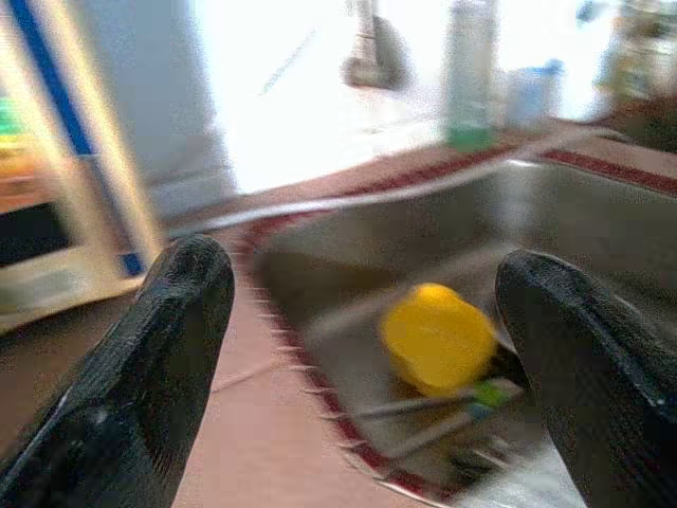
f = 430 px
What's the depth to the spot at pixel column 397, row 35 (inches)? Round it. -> It's roughly 19 inches from the lens.
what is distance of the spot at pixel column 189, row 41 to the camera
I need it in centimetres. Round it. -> Estimated at 38 centimetres.
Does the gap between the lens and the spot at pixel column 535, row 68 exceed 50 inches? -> no
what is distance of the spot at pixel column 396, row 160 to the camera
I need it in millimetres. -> The depth is 517 millimetres.
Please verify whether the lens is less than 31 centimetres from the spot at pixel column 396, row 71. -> no
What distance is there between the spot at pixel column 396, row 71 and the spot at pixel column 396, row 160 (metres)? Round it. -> I'd say 0.10 metres.
